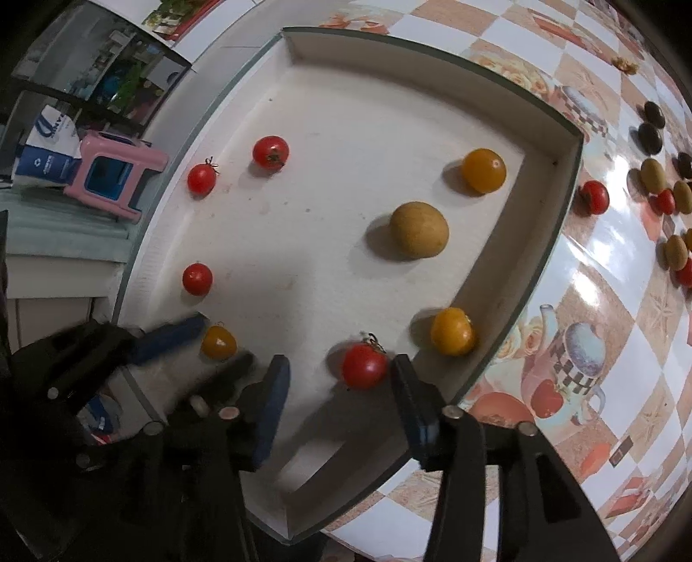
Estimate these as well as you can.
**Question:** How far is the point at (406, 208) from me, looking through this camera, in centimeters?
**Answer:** About 10.6 cm.

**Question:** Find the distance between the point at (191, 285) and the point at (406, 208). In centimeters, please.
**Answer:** About 12.7 cm.

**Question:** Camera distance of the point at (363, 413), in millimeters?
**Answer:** About 132 mm.

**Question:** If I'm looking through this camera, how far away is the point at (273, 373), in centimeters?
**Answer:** About 10.6 cm.

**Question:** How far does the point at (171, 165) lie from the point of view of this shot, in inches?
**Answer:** About 5.5 in.

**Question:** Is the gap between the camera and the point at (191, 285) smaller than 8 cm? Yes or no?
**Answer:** No.

